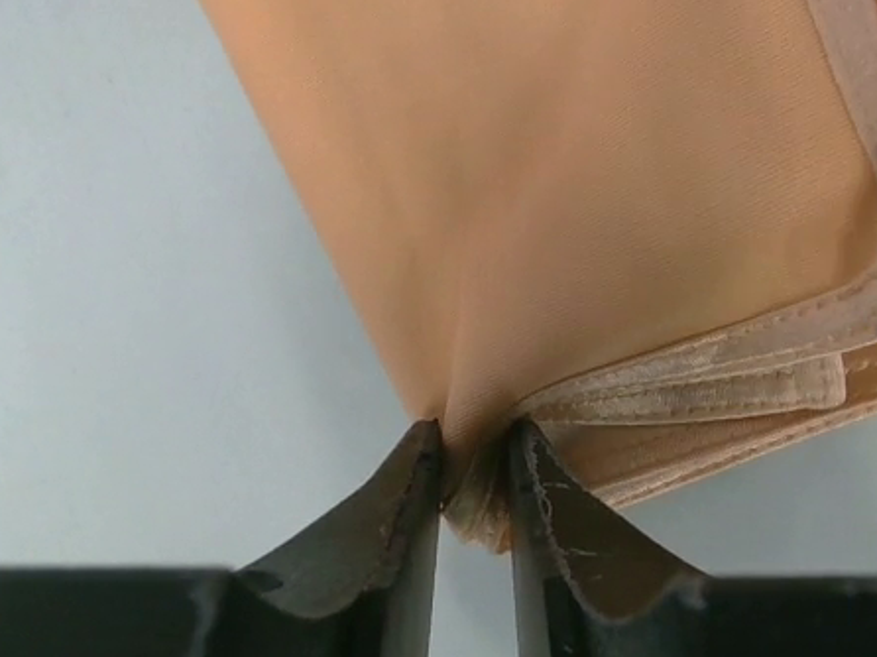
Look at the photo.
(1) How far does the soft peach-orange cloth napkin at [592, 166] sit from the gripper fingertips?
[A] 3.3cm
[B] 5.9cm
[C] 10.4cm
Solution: B
